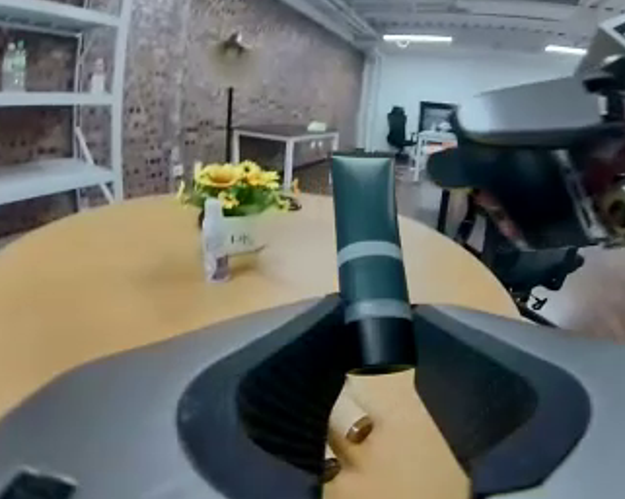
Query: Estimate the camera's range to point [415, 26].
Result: 4.01 m.
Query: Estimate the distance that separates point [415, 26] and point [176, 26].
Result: 4.26 m.
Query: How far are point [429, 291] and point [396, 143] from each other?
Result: 5.19 m.
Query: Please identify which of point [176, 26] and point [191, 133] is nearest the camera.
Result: Point [176, 26].
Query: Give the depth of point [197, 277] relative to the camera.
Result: 0.54 m.
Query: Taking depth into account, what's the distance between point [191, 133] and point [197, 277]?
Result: 2.60 m.
